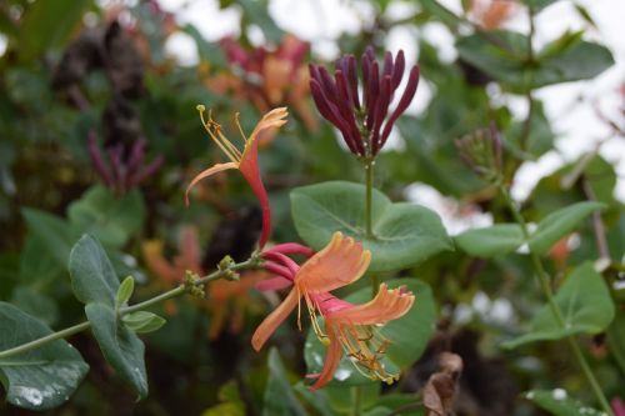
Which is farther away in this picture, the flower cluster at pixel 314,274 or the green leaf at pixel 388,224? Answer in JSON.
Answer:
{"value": "green leaf"}
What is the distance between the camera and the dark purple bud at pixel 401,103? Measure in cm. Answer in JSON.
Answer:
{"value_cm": 54.4}
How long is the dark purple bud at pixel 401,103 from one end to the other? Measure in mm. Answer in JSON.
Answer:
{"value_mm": 34}
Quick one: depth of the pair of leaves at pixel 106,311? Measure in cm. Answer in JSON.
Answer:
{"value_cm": 50.1}
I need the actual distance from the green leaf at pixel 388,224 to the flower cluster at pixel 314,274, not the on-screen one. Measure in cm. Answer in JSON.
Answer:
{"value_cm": 8.9}
